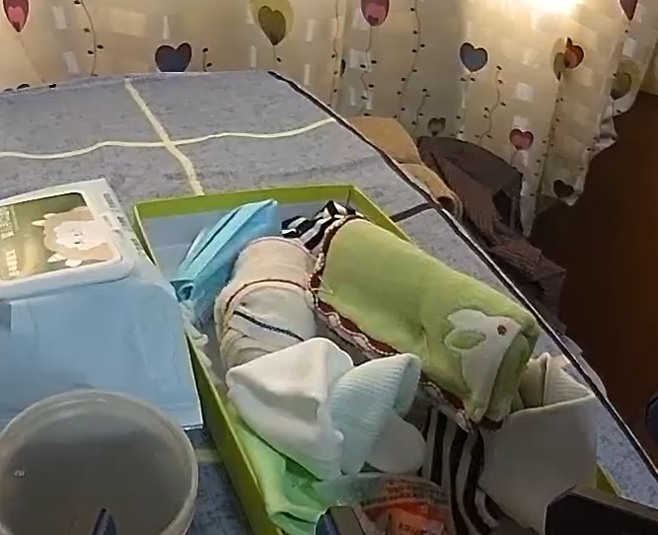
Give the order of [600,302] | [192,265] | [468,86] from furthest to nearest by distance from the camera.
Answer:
[600,302] → [468,86] → [192,265]

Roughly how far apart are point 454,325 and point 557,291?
779 mm

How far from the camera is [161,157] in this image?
1.531ft

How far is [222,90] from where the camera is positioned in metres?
0.607

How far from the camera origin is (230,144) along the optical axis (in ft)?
1.655

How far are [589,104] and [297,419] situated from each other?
88.4cm

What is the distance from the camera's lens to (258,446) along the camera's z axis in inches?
8.68

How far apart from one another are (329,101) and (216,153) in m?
0.364

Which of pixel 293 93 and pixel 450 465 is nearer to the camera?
pixel 450 465

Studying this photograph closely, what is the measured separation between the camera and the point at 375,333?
0.264m

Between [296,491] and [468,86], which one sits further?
[468,86]

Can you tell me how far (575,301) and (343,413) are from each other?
1.000m

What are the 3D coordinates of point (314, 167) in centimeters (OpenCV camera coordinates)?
(-1.0, -8.1, 48.8)

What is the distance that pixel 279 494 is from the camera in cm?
20.1

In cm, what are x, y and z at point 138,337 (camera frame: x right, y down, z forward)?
(-7.4, 2.7, 22.8)

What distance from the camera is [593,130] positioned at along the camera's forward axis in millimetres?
932

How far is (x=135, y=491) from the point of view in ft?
0.568

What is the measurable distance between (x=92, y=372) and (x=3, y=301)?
0.148 ft

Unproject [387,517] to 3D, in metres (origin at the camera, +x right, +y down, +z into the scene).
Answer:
(0.024, 0.091, 0.210)

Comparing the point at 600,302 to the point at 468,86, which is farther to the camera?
the point at 600,302

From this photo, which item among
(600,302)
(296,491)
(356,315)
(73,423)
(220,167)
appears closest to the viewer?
(73,423)

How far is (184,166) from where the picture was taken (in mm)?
455

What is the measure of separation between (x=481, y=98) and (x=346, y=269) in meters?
0.778
